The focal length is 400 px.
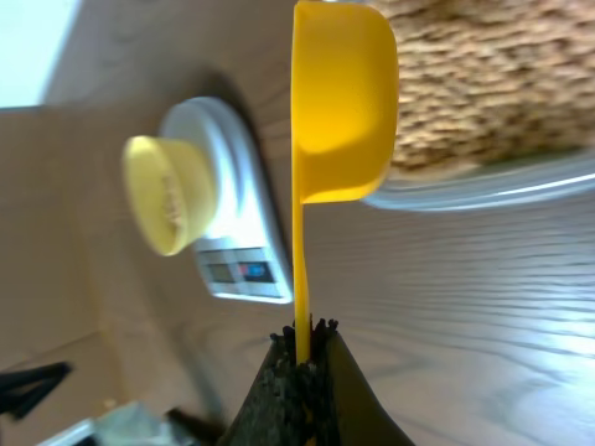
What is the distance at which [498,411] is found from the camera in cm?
26.8

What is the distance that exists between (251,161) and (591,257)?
26.6 centimetres

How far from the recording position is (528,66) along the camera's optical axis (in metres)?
0.170

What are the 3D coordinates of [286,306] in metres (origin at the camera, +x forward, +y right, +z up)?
(0.419, -0.011, -0.087)

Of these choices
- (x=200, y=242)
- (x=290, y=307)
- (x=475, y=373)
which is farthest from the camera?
(x=200, y=242)

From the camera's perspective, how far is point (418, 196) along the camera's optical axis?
0.189 meters

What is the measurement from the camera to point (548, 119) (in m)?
0.169

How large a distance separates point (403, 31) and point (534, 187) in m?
0.095

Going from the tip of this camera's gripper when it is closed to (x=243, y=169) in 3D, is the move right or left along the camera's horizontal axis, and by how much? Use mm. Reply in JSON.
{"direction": "left", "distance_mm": 49}

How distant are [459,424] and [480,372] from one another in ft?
0.173

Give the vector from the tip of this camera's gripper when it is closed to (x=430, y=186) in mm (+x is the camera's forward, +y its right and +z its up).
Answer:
(98, 64, 52)

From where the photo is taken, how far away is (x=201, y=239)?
470 millimetres

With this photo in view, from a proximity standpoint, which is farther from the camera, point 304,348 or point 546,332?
point 546,332

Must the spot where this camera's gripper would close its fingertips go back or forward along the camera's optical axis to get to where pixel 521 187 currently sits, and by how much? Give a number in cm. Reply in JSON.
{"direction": "forward", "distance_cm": 6.3}

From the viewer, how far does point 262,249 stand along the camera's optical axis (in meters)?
0.387

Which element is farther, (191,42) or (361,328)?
(191,42)

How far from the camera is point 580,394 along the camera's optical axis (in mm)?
227

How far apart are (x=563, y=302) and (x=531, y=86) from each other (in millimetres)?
124

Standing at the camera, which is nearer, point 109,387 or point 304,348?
point 304,348

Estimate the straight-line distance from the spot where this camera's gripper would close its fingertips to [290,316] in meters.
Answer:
0.329

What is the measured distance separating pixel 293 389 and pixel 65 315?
1129 millimetres

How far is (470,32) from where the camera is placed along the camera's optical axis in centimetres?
18.0

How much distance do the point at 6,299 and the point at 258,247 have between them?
86.3cm

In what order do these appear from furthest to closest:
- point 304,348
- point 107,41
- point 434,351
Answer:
point 107,41
point 434,351
point 304,348

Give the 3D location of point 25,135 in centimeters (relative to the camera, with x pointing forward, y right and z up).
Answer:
(99.2, -67.9, 21.8)

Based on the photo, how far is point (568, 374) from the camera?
0.229 metres

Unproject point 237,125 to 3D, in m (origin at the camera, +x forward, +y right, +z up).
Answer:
(0.374, -0.056, 0.091)
